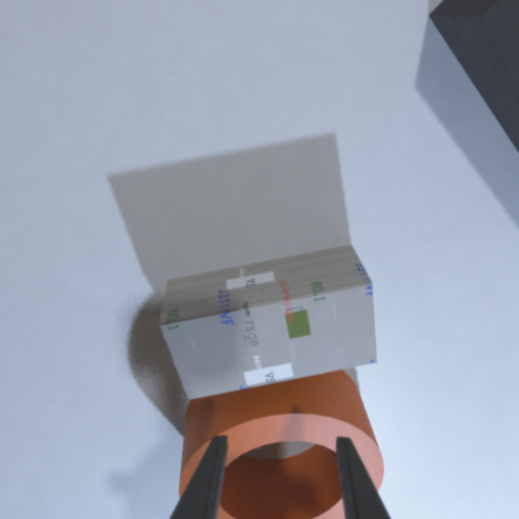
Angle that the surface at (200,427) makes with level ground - 90 degrees
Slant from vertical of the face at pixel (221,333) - 90 degrees
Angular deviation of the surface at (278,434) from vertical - 90 degrees
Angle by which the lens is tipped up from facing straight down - 28 degrees
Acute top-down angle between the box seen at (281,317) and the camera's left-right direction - 10 degrees
